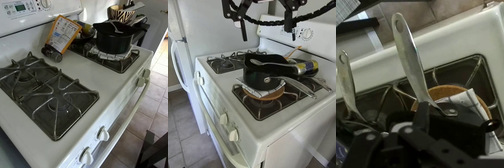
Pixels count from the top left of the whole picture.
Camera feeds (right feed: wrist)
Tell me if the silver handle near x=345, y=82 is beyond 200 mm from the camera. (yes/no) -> Yes.
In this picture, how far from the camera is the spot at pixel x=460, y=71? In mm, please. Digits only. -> 440
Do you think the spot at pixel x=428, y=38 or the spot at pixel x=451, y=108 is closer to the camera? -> spot at pixel x=451, y=108
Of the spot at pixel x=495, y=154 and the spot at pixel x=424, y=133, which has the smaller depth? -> spot at pixel x=424, y=133
